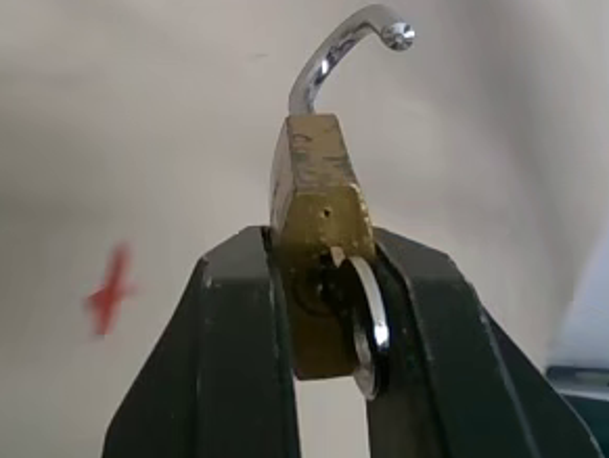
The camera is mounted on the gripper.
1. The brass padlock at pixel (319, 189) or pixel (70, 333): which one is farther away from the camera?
pixel (70, 333)
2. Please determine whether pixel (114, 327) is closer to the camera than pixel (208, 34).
yes
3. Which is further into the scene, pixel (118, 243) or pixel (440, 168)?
pixel (440, 168)
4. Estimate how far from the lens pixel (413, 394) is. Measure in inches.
about 2.8 in
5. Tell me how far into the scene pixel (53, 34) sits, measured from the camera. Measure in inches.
about 4.6 in
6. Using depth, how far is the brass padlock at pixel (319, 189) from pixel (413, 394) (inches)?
about 1.0 in
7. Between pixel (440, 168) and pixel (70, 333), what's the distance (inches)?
about 6.5 in
